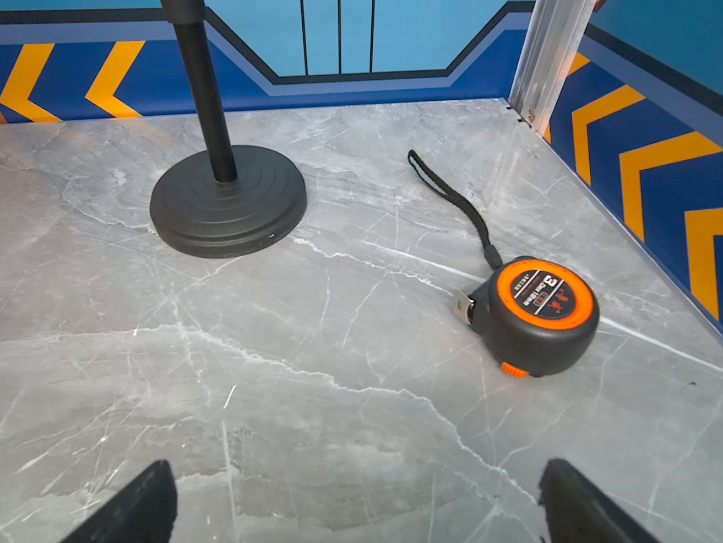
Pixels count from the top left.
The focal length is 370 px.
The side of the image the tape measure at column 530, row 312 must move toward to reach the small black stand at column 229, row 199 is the left.
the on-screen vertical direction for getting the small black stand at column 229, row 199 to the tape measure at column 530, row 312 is down
